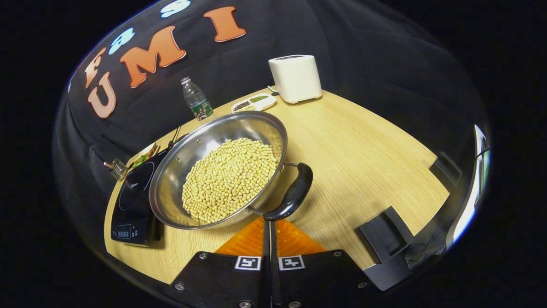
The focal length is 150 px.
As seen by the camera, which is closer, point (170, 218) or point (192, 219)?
point (170, 218)

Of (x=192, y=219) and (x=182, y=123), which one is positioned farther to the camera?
(x=182, y=123)

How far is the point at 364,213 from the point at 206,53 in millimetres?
807

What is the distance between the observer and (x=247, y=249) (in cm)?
7.9

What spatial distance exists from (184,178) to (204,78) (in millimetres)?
571

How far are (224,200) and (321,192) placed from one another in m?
0.14

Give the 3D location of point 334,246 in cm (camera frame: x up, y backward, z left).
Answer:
(-11.6, -12.0, -6.8)

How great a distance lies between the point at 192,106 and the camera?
1.146 ft

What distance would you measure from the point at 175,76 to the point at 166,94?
4.35 inches

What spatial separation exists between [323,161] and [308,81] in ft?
0.84

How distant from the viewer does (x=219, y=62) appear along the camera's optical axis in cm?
52.5

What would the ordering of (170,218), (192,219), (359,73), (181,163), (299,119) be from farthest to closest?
(359,73), (299,119), (181,163), (192,219), (170,218)

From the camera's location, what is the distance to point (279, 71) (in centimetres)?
32.8

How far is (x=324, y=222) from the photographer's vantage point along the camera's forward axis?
0.15m

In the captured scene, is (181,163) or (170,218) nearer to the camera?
(170,218)

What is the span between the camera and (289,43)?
0.54m

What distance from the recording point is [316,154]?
0.24 metres

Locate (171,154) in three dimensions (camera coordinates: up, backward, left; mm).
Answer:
(-2, -246, 206)

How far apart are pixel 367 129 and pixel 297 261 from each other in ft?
0.91

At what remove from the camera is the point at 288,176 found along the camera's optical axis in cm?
21.8

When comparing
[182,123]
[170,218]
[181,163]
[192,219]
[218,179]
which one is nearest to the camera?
[170,218]

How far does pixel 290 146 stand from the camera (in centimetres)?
27.1

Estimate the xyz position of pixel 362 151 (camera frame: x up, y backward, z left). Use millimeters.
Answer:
(4, -209, -146)
